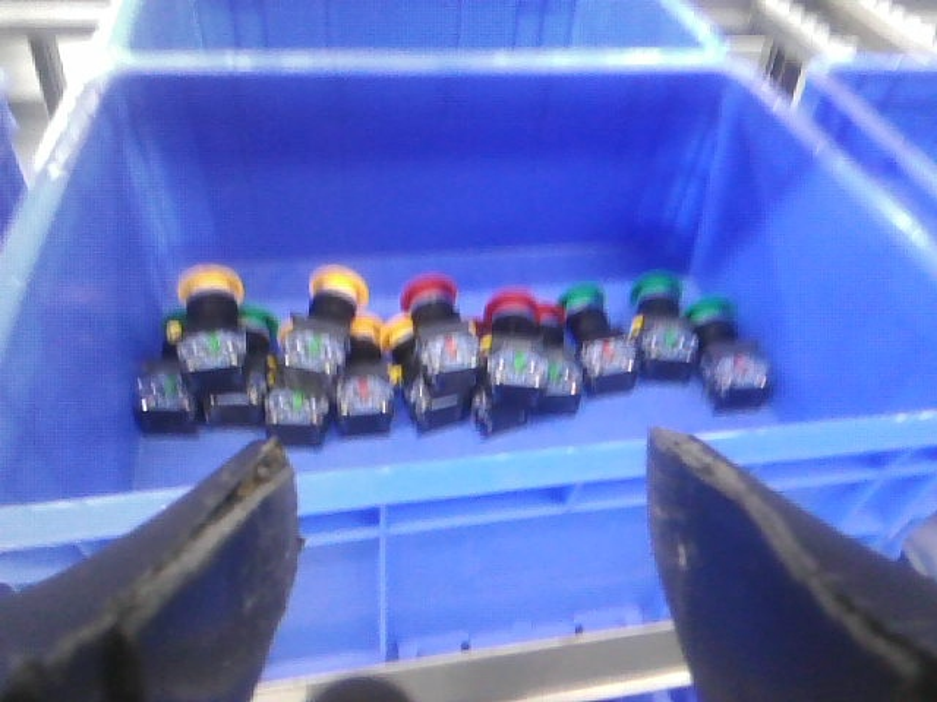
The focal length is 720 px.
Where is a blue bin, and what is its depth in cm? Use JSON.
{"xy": [151, 25], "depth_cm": 54.1}
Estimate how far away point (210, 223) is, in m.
0.513
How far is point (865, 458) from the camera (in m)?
0.283
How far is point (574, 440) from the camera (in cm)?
45.5
